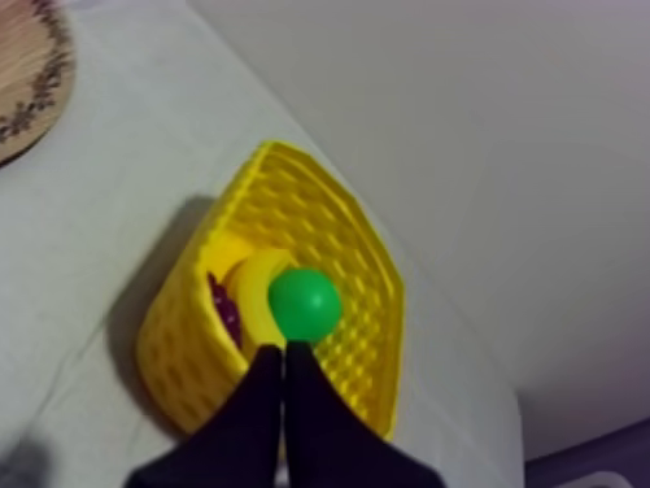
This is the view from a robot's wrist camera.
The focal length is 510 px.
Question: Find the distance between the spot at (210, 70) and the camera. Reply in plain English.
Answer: Roughly 54.4 centimetres from the viewpoint.

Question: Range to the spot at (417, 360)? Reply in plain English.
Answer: I'd say 61.1 centimetres.

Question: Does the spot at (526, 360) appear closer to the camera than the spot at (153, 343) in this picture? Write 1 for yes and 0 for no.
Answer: 0

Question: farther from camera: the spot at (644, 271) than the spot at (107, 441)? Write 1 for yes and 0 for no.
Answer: 1

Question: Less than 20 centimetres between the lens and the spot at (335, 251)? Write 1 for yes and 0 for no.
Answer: 0

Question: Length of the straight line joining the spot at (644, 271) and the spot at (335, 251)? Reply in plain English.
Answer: Estimated: 57.7 centimetres.

